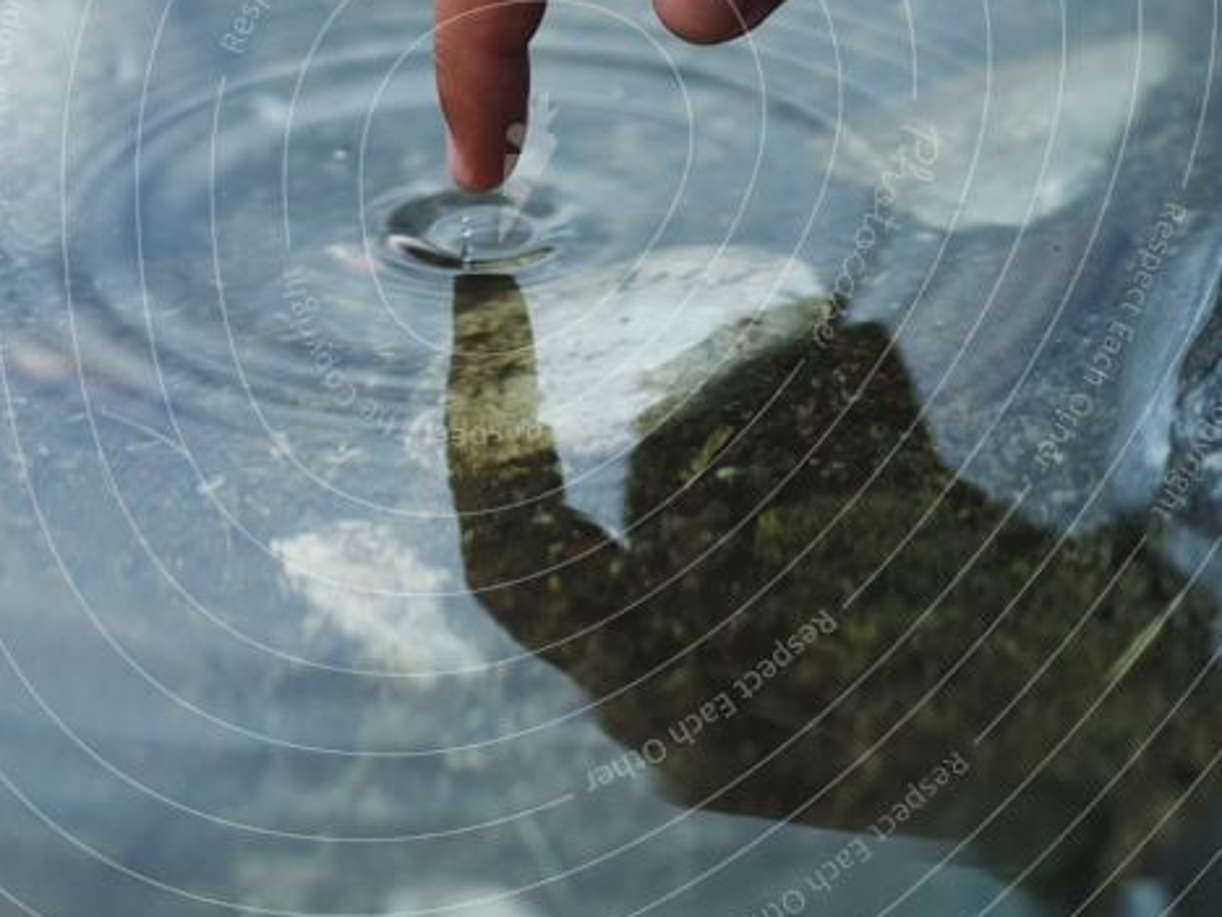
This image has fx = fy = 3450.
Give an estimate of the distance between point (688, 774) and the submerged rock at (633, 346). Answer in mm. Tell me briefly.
Somewhere around 110 millimeters.
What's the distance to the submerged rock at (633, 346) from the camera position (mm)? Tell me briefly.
The depth is 680 millimeters.
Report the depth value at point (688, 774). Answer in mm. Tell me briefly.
Point (688, 774) sits about 597 millimeters away.
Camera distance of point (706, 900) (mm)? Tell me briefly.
Around 578 millimeters.
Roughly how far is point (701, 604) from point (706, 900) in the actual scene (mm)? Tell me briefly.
approx 64 millimeters
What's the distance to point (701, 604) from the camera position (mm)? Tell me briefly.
About 624 millimeters.
